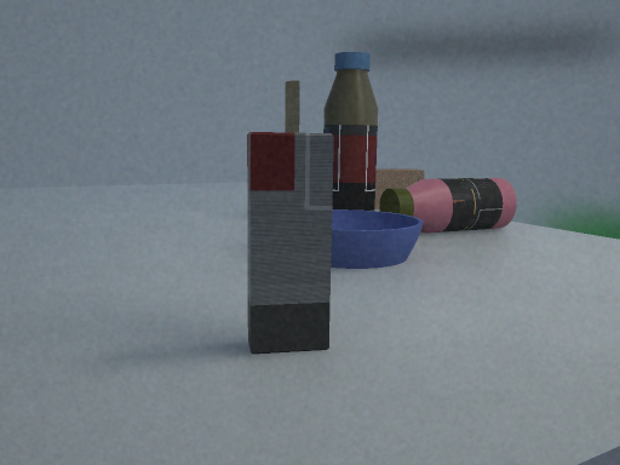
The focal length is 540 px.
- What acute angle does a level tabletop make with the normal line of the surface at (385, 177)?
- ~1 degree
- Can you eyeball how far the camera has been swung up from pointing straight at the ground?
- ~80 degrees
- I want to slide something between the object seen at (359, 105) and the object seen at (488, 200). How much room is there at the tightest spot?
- ~0.020 meters
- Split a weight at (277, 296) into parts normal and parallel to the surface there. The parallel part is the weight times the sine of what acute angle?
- ~90 degrees
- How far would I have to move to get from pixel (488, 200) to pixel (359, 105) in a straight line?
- ~0.130 meters
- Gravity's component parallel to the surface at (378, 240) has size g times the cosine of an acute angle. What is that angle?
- ~17 degrees
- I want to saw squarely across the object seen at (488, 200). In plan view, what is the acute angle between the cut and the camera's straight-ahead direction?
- ~24 degrees
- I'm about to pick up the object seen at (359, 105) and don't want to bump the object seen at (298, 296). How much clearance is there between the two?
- ~0.260 meters
